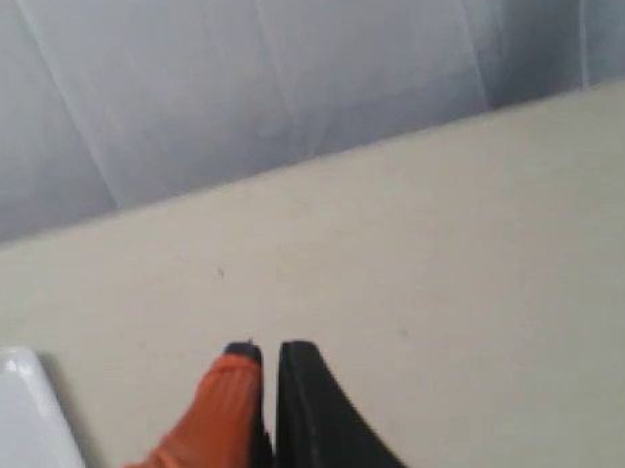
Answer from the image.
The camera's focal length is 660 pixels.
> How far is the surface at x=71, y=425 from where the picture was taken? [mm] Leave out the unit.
425
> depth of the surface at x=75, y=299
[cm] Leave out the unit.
56.5
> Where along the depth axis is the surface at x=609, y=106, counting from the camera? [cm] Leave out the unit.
63.2
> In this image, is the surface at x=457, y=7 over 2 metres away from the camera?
No
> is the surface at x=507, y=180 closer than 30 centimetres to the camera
No
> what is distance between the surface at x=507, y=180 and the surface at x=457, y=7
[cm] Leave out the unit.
26.3
